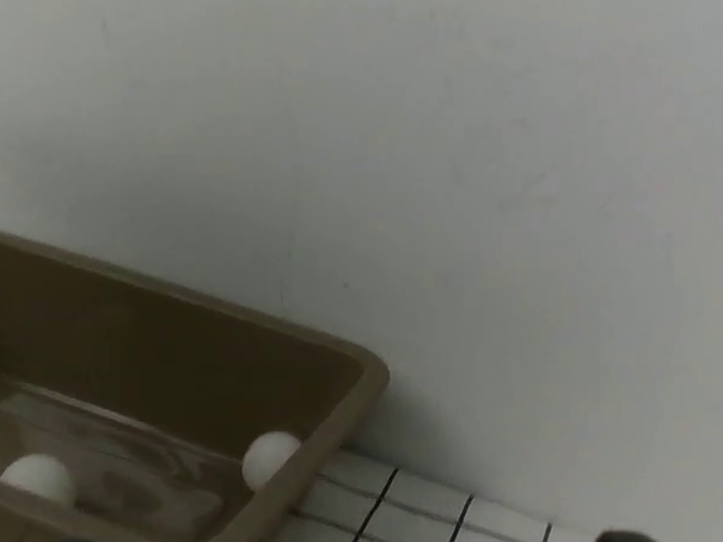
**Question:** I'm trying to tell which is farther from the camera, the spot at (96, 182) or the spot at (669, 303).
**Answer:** The spot at (96, 182)

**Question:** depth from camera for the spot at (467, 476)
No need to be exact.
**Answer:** 0.65 m

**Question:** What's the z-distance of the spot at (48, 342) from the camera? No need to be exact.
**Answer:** 0.67 m

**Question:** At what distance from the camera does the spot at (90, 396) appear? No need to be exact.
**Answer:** 0.67 m

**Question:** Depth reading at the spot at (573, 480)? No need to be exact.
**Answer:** 0.63 m

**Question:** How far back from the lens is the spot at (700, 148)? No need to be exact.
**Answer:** 0.54 m

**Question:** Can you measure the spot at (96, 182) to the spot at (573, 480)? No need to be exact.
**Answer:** 0.34 m

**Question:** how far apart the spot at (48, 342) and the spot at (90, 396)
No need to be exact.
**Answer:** 0.04 m

